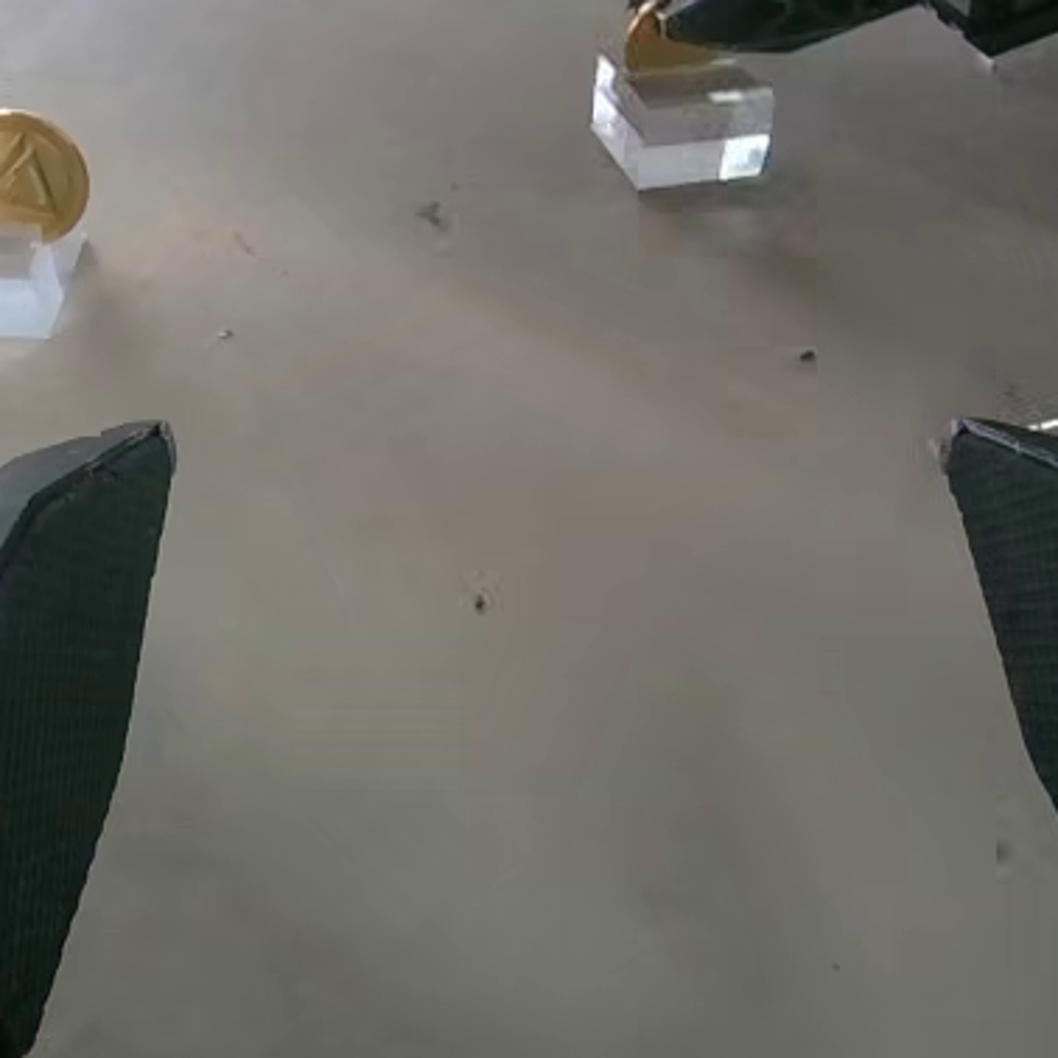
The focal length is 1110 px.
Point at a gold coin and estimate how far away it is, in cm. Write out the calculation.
Location: (20, 166)
Endpoints: (5, 223), (38, 119)
Size in pixels = sqrt((38 - 5)**2 + (223 - 119)**2) = 109 px
True size ~ 1.9 cm
Depth = focal length * true size / size in pixels = 1110 * 1.9 / 109 = 19.3 cm
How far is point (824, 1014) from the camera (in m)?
0.11
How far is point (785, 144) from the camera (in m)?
0.22
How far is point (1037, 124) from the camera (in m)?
0.23
